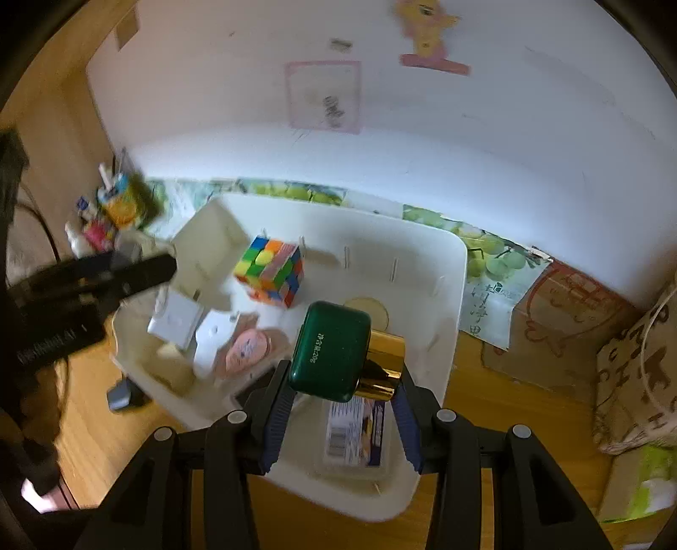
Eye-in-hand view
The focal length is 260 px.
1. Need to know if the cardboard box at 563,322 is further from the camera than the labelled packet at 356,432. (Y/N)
Y.
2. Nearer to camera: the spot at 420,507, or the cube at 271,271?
spot at 420,507
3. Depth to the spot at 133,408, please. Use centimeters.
22.8
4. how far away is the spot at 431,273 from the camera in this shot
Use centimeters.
27.4
